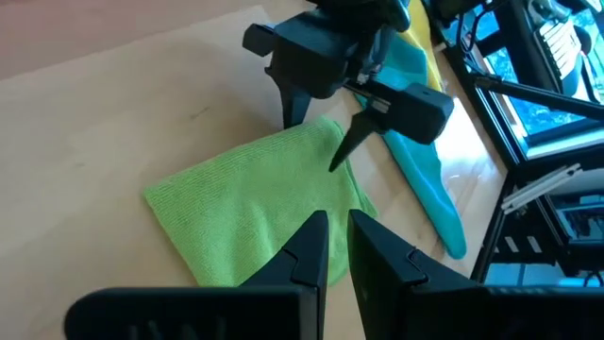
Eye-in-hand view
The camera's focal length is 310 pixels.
(1) A hand reaching in from which edge of the photo is less likely to knock the teal towel seen at (x=406, y=69), right or left?
A. left B. right
Solution: A.
(2) If the image were mistakenly rotated 180 degrees, which side of centre would the teal towel seen at (x=406, y=69) land on, left or right?
A. right B. left
Solution: B.
